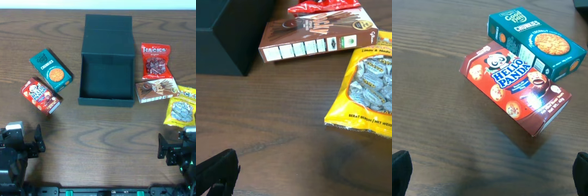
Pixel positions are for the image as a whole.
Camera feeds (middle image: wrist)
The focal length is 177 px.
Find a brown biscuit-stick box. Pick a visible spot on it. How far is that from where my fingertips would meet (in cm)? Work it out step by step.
Where the fingertips would meet: at (320, 161), depth ≈ 9.5 cm
Brown biscuit-stick box: at (317, 33), depth ≈ 21.8 cm
Ahead = object depth − fingertip depth = 21.8 − 9.5 = 12.3 cm
Right of the fingertips ≈ -0.3 cm
Down from the fingertips ≈ -11.4 cm
Distance = √(ahead² + right² + down²) = √(12.3² + (-0.3)² + (-11.4)²) = 16.8 cm
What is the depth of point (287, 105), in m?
0.215
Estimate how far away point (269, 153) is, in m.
0.187
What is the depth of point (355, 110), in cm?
18.1
